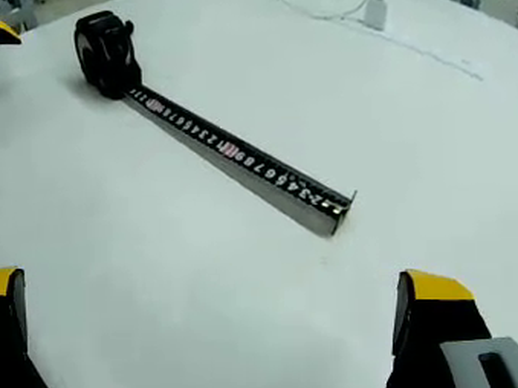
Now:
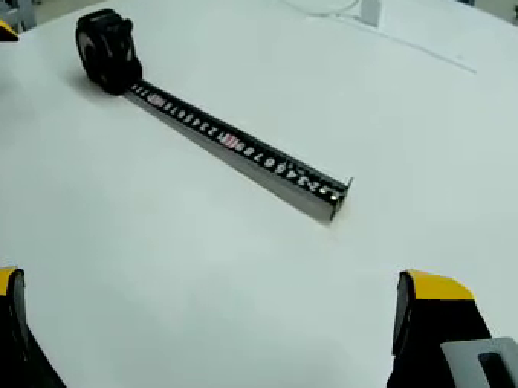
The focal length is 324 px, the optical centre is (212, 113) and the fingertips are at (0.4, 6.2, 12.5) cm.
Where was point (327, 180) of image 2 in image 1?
[330, 193]
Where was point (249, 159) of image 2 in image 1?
[249, 170]
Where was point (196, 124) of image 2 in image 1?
[195, 131]
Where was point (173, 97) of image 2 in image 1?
[172, 102]
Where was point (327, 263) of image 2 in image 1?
[329, 276]
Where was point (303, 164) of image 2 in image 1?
[305, 176]
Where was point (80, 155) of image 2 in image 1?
[76, 161]
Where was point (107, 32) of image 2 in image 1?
[105, 35]
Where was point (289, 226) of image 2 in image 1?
[289, 238]
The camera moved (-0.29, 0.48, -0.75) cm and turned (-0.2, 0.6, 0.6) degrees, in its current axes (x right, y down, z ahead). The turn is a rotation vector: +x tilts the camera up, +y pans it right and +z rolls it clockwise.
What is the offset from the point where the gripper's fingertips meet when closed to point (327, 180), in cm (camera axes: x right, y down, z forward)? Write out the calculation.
Match in image 1: (330, 193)
Lens distortion: small
Corrected for the turn = (330, 193) rotated by (0.2, -0.6, -0.6) degrees = (327, 190)
Shift in y = 190 - 180 = 10 px
Pixels from centre = 190 - 113 = 77 px
Depth = (focal length × move down - pixels from centre × move ahead) / shift = (324 × 0.48 - 77 × (-0.75)) / 10 = (155.52 - (-57.75)) / 10 = 213.27 / 10 = 21.3 cm
Right of the camera ≈ 8.0 cm
Down from the camera ≈ 4.7 cm
Offset = (right, down, depth) - fingertips = (8.0, 4.7, 21.3) - (0.4, 6.2, 12.5) = (7.6, -1.5, 8.8) cm
Between the fingers? no
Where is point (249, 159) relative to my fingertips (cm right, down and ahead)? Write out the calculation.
Match in image 1: (249, 170)
Lens distortion: small
Corrected for the turn = (249, 170) rotated by (0.2, -0.6, -0.6) degrees = (246, 168)
Shift in y = 168 - 159 = 9 px, too small to triangulate
Depth by eye ≈ 24.3 cm
Right of the camera = (x - centre x) × depth / focal length = (249 - 212) × 24.3 / 324 = 2.8 cm
Down from the camera = (y - centre y) × depth / focal length = (159 - 113) × 24.3 / 324 = 3.4 cm
Offset = (right, down, depth) - fingertips = (2.8, 3.4, 24.3) - (0.4, 6.2, 12.5) = (2.4, -2.8, 11.8) cm
Between the fingers? no
